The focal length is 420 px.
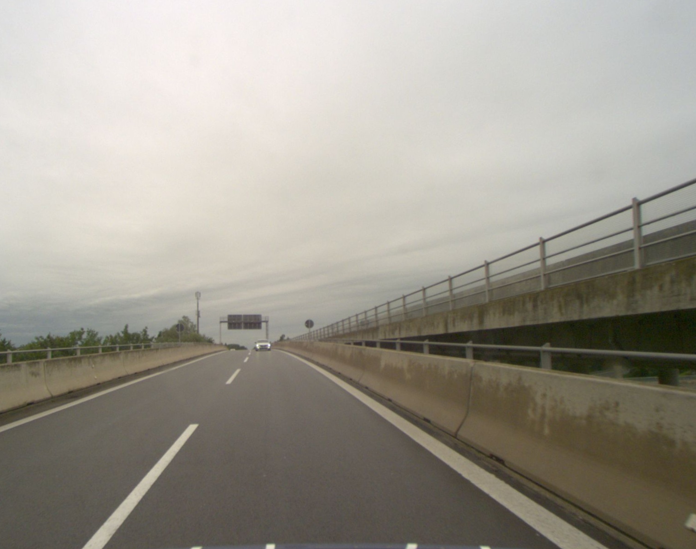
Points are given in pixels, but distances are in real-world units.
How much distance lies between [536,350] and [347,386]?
23.5 ft

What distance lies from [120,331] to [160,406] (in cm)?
4040

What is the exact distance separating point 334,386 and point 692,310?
810 centimetres

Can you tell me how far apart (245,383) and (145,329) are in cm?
3671

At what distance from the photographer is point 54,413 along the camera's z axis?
8354 mm

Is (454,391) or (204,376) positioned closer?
(454,391)

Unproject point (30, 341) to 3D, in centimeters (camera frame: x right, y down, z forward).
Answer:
(-3645, 736, 4162)

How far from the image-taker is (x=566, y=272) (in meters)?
11.3

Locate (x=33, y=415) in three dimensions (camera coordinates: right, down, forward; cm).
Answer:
(-721, 317, 813)

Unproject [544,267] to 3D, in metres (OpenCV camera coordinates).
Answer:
(4.00, -0.06, 9.93)

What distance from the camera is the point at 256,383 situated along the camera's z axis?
13.2m

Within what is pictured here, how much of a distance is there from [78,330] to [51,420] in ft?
142

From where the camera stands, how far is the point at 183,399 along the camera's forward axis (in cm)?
1025

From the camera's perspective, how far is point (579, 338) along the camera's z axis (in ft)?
44.4

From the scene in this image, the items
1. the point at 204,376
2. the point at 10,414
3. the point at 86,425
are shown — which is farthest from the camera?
the point at 204,376

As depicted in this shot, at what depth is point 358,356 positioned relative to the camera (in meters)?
12.3

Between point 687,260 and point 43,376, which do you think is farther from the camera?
point 43,376

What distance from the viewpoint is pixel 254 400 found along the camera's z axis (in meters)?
9.66

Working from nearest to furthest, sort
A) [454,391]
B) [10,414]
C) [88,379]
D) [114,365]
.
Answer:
[454,391] → [10,414] → [88,379] → [114,365]

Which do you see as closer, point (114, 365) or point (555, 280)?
point (555, 280)

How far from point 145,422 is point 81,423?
1.34 meters

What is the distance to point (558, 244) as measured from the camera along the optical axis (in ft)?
31.6

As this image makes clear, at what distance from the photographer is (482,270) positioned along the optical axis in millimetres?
12465
